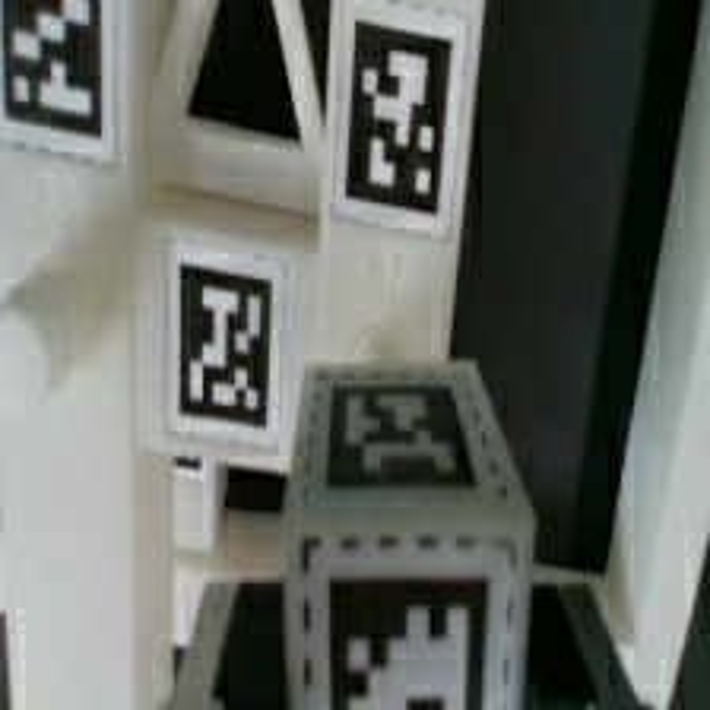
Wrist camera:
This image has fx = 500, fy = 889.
Query: Looking at this photo, what's the depth of the spot at pixel (679, 540)? (Unit: mm) No need to be exact.
Result: 205
Query: How far from the camera would you say the spot at pixel (473, 226) is? (Unit: mm) No need to be exact.
Result: 209
Query: Checking: how far is the spot at pixel (175, 400) from my camera right now? (Unit: mm) No need to be exact.
Result: 121
Query: I'm checking: the spot at pixel (103, 163) further than 78 mm from the camera? Yes or no?
Result: yes
Query: what's the real distance the spot at pixel (175, 400) to the spot at pixel (239, 366)
(Unit: mm) No need to be exact.
Result: 16
Query: Which is closer to the camera if you compare the spot at pixel (26, 74) and the spot at pixel (217, 109)?
Result: spot at pixel (26, 74)
